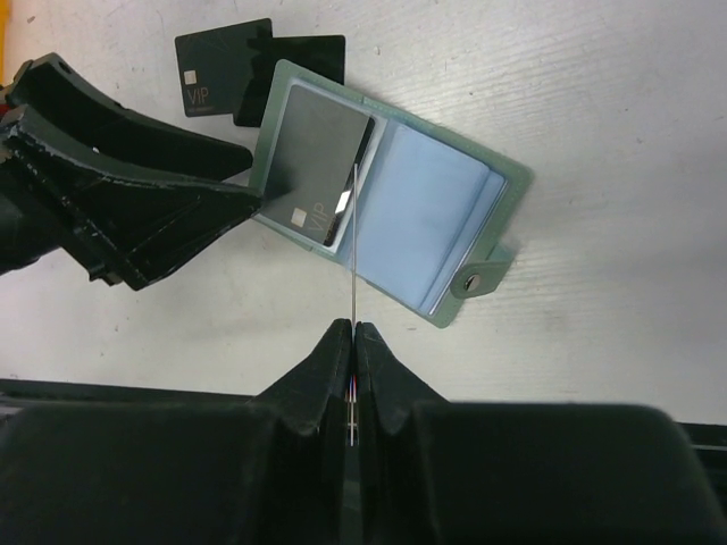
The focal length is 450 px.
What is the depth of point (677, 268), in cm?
20.9
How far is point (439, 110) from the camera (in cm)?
23.9
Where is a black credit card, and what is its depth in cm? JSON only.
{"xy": [216, 57], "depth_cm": 29.6}
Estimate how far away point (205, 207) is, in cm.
24.2
